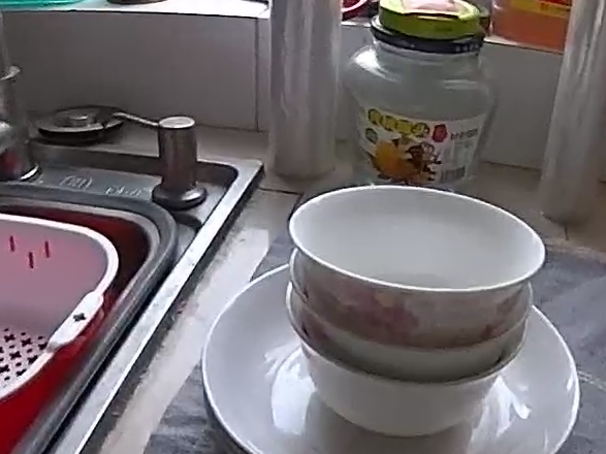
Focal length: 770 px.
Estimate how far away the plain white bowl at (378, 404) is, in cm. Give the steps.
Actual size ≈ 7.5 cm
Edge pixels: (313, 384), (481, 406)
Size in the image = √((481 - 313)² + (406 - 384)²) = 169 px
Distance from the camera = focal length × actual size / size in the image = 770 × 7.5 / 169 = 34.2 cm
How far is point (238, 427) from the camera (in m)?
0.33
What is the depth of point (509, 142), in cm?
63.4
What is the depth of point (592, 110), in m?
0.53
